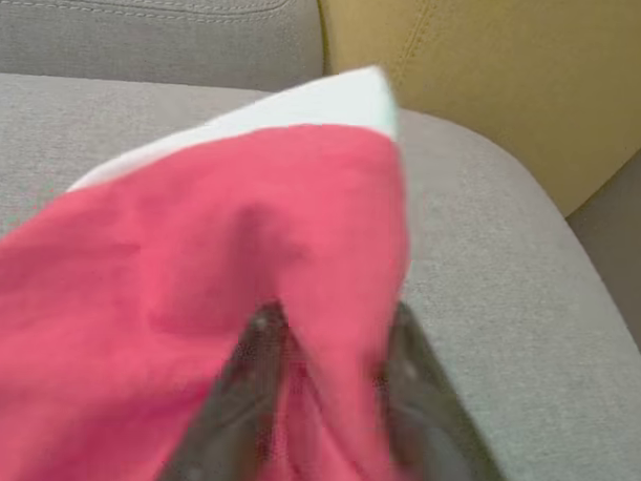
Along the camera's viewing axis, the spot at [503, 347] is 22 cm out.
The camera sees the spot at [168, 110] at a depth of 26 cm.
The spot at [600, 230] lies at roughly 56 cm from the camera.
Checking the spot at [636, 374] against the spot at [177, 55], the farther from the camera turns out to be the spot at [177, 55].
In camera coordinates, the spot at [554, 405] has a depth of 21 cm.
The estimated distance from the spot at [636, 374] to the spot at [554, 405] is 6 cm.
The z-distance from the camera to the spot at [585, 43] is 36 cm.
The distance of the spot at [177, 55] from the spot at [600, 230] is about 46 cm.
